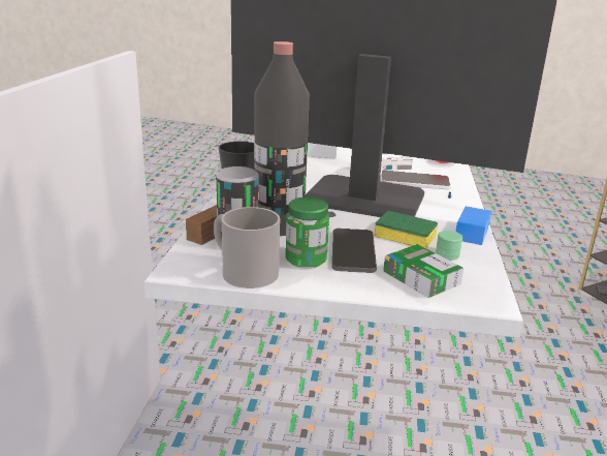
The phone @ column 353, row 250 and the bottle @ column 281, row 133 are 218 millimetres apart.
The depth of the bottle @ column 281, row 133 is 926 millimetres.
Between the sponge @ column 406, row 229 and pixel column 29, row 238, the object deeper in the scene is pixel column 29, row 238.
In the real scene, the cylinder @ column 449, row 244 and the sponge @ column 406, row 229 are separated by 82 millimetres, point to point.
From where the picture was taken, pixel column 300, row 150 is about 953 millimetres away.
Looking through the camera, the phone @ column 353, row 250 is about 941 millimetres away.
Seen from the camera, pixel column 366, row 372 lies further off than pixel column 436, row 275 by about 1188 millimetres.
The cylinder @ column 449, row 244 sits 927 millimetres from the camera.
